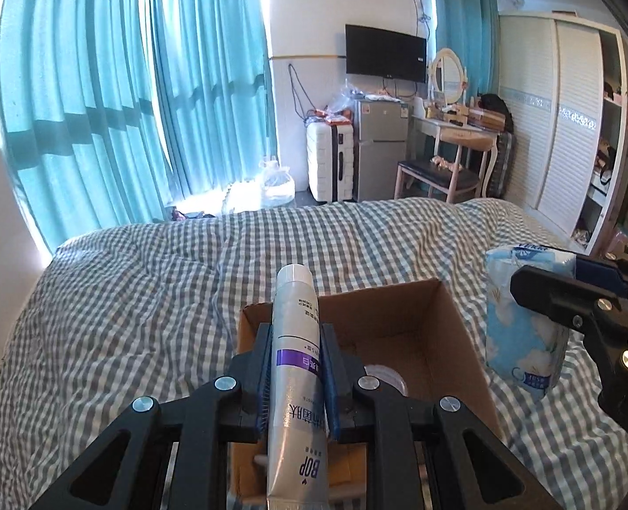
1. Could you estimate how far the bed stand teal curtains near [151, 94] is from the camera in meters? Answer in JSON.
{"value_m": 1.53}
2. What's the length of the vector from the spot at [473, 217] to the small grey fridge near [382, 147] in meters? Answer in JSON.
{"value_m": 1.45}
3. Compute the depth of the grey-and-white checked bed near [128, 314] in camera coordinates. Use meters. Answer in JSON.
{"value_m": 0.34}
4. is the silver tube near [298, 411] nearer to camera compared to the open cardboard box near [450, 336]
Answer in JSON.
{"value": true}
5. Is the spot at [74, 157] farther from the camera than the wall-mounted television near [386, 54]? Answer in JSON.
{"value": false}
